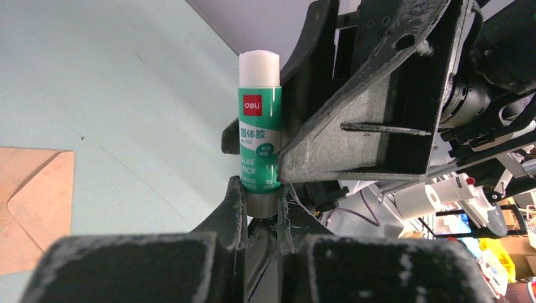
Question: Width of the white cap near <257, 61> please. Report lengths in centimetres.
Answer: Just about 1.8 centimetres.

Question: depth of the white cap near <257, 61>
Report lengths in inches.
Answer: Somewhere near 4.6 inches.

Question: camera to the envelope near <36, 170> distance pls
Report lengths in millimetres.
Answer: I'd estimate 373 millimetres.

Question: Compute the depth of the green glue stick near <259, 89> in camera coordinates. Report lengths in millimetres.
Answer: 119 millimetres, roughly.

